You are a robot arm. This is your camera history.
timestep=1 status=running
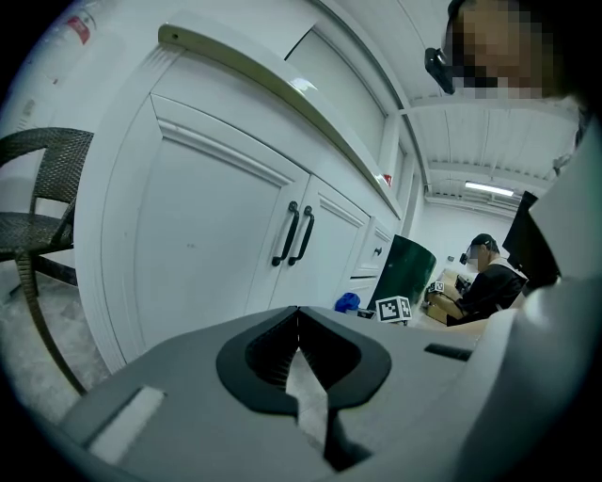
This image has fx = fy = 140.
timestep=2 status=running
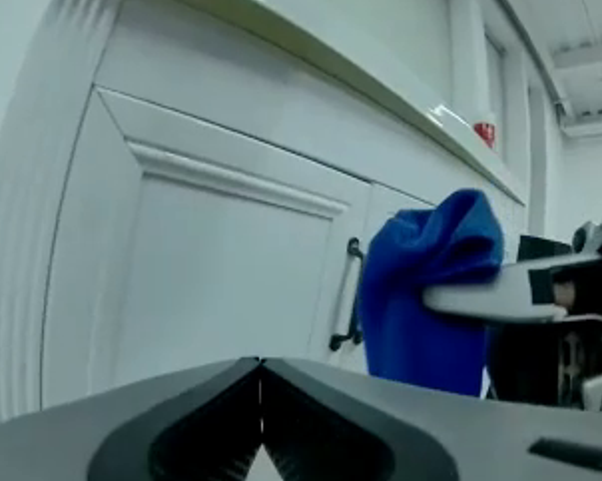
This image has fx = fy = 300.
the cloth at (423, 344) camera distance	0.175 meters
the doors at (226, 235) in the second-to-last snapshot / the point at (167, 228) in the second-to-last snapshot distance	0.086 meters
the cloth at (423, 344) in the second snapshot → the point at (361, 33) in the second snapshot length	0.294 meters
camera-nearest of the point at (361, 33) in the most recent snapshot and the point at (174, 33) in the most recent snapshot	the point at (174, 33) in the most recent snapshot
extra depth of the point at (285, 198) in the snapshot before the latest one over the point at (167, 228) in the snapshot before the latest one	0.101 meters
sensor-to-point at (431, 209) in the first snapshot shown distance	3.141 meters
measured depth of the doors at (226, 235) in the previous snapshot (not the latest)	0.205 meters
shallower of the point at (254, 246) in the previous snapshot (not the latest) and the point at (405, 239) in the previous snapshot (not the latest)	the point at (254, 246) in the previous snapshot (not the latest)
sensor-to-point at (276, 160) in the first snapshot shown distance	0.220 meters
